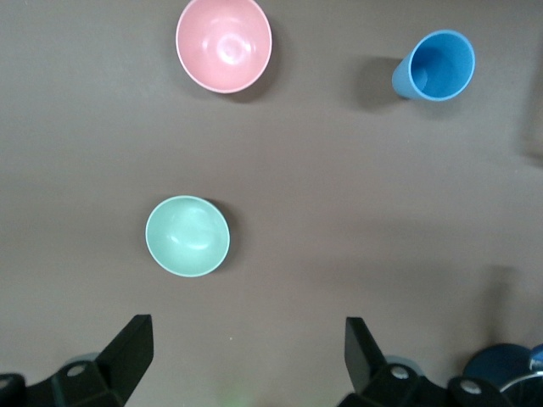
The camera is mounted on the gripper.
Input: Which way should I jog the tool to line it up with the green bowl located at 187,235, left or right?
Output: left
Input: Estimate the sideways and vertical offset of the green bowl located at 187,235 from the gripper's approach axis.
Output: 0.135 m left, 0.041 m down
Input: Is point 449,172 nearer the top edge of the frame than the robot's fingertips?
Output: yes
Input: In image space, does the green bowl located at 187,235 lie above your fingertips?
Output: yes
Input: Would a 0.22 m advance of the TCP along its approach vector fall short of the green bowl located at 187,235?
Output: yes
